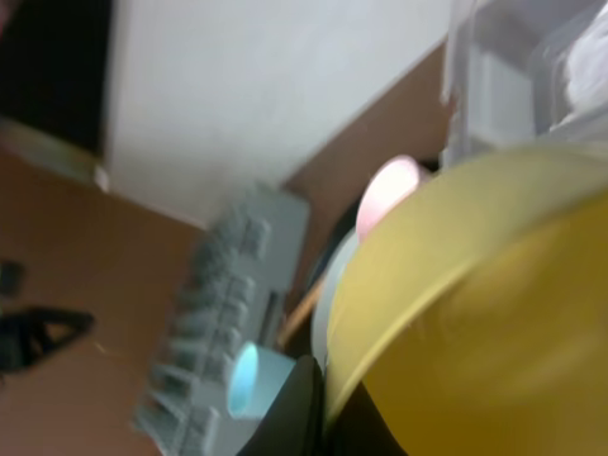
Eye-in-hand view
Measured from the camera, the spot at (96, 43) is 678mm away.
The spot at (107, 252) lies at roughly 1097mm from the camera.
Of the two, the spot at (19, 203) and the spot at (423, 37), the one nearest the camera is the spot at (423, 37).
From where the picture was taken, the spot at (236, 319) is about 618mm away.
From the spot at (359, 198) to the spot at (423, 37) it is 218mm.
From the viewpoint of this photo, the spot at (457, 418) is 129mm away.
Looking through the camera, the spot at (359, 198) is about 519mm away.
